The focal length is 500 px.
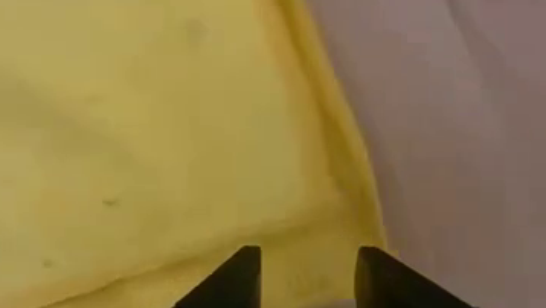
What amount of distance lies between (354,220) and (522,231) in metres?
0.042

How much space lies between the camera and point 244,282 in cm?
8.4

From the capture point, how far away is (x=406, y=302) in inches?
2.99

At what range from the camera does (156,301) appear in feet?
0.454

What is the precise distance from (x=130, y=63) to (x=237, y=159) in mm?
44

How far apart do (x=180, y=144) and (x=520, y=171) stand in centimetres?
9.1

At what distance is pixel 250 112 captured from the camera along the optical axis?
0.456 feet

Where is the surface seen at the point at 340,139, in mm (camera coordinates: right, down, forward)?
(18, -4, 133)

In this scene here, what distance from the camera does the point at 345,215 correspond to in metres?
0.131

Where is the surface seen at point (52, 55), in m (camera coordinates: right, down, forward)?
(-0.068, -0.030, 0.152)

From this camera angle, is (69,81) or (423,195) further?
(69,81)

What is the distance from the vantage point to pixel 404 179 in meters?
0.130

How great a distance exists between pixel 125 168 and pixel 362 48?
0.247 feet

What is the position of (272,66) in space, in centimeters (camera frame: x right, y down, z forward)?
(0.0, -2.4, 13.9)

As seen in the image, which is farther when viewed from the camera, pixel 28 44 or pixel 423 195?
pixel 28 44

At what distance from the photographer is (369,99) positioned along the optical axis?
0.133 m

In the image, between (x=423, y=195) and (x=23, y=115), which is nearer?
(x=423, y=195)

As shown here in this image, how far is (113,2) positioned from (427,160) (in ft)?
0.334

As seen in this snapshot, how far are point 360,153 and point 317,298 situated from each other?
4.0 centimetres

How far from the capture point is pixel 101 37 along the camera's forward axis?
15.0 centimetres

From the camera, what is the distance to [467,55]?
130 millimetres
